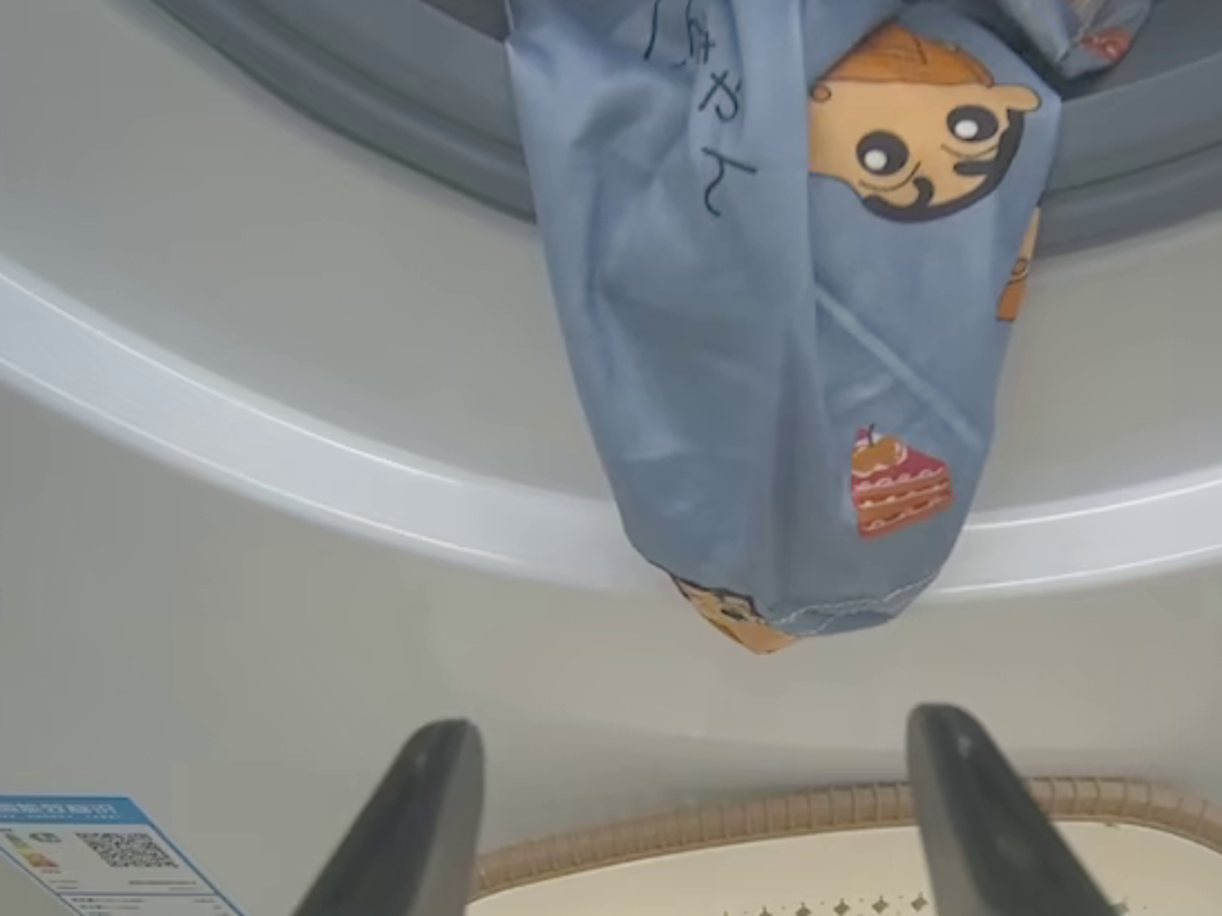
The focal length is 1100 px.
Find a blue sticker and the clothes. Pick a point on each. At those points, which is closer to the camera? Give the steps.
Blue sticker: at (90, 859), depth: about 38.8 cm
Clothes: at (783, 280), depth: about 18.8 cm
Depths: 18.8 < 38.8
Closer: clothes
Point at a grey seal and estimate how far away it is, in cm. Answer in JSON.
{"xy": [298, 50], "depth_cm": 19.3}
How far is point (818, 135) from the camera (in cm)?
18.6
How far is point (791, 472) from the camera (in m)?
0.205
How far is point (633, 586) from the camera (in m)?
0.251
